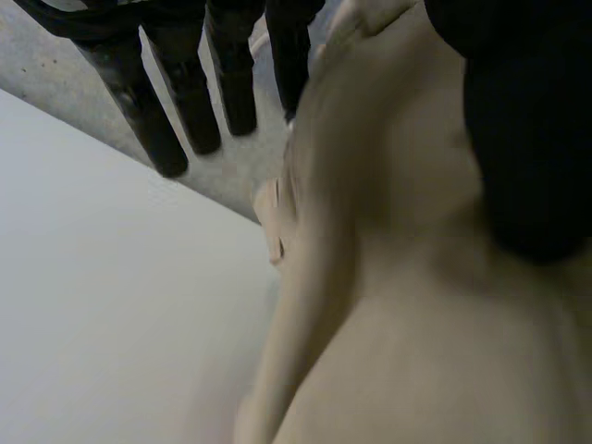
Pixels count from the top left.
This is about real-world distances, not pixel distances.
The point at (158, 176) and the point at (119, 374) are 25.9 cm apart.
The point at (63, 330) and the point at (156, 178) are 22.1 cm apart.
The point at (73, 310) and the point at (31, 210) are 13.2 cm apart.
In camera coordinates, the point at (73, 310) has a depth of 38.6 cm.
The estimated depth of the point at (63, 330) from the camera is 37.3 cm.
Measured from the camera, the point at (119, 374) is 37.1 cm away.
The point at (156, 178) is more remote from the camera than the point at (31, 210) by 8.3 cm.
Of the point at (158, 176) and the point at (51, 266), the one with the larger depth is the point at (158, 176).
